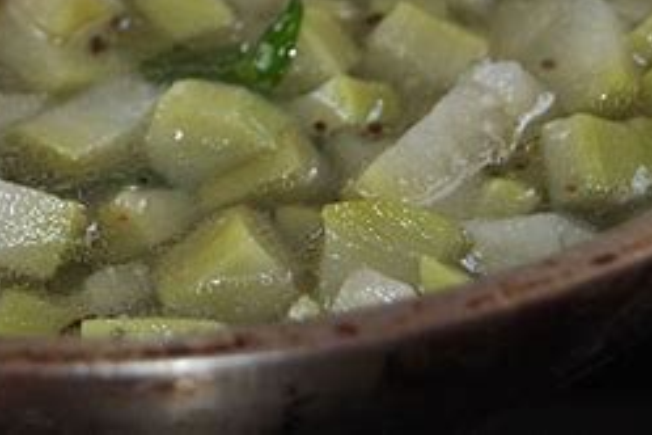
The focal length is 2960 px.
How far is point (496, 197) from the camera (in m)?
0.37
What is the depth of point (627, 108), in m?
0.39
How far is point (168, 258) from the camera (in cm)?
36.8
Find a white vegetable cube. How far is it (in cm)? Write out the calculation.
Location: (459, 134)
Opposite edges: (365, 195), (535, 79)
Span in pixels = sqrt((535 - 365)^2 + (195 - 79)^2) = 206 px
True span: about 2.7 cm
Distance from the camera = focal length * true span / span in pixels = 2960 * 2.7 / 206 = 38.8 cm
